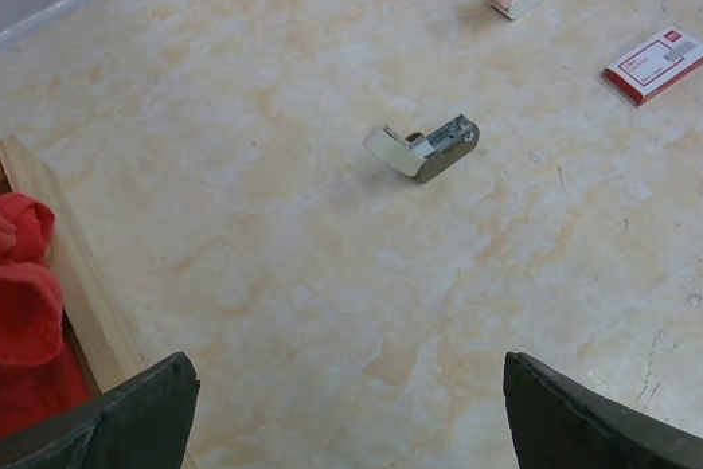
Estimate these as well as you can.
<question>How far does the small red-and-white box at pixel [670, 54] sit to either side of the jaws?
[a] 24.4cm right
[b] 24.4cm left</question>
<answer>a</answer>
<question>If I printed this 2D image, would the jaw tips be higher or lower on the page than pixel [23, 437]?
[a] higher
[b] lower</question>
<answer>a</answer>
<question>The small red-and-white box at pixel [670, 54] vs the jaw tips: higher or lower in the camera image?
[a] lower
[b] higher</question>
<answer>b</answer>
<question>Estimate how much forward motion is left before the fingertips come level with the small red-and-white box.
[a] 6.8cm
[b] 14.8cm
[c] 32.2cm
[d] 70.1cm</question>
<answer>c</answer>
